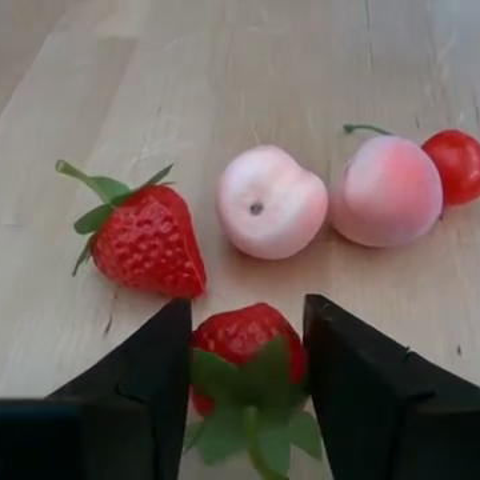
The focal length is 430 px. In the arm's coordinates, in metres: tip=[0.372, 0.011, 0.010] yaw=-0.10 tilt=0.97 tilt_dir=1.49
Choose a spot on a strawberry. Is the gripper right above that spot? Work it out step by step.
Strawberry: at (250, 360)
Going straight down, the gripper lands at: (247, 319)
Error right in the picture ≈ 0.000 m
Error up in the picture ≈ -0.015 m
Picture right, in the arm's axes = (cos(yaw), sin(yaw)) = (cos(-0.10), sin(-0.10)) = (0.995, -0.100)
Picture up, in the arm's axes = (-sin(yaw), cos(yaw)) = (0.100, 0.995)
Move = error right × picture right + error up × picture up = 0.000 × (0.995, -0.100) + (-0.015) × (0.100, 0.995) = (-0.002, -0.015) m
New position = tip + move = (0.372, 0.011) + (-0.002, -0.015) = (0.370, -0.004) m
Distance to move = √((-0.002)² + (-0.015)²) = 0.015 m
Lined up (within 0.02 m)? 0.015 < 0.02, so yes
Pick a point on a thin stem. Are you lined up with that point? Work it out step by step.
Thin stem: at (351, 127)
Going straight down, the gripper lands at: (247, 319)
Error right in the picture ≈ 0.046 m
Error up in the picture ≈ 0.089 m
Picture right, in the arm's axes = (cos(yaw), sin(yaw)) = (cos(-0.10), sin(-0.10)) = (0.995, -0.100)
Picture up, in the arm's axes = (-sin(yaw), cos(yaw)) = (0.100, 0.995)
Move = error right × picture right + error up × picture up = 0.046 × (0.995, -0.100) + 0.089 × (0.100, 0.995) = (0.055, 0.084) m
New position = tip + move = (0.372, 0.011) + (0.055, 0.084) = (0.427, 0.095) m
Distance to move = √(0.055² + 0.084²) = 0.100 m
Lined up (within 0.02 m)? 0.100 ≥ 0.02, so no
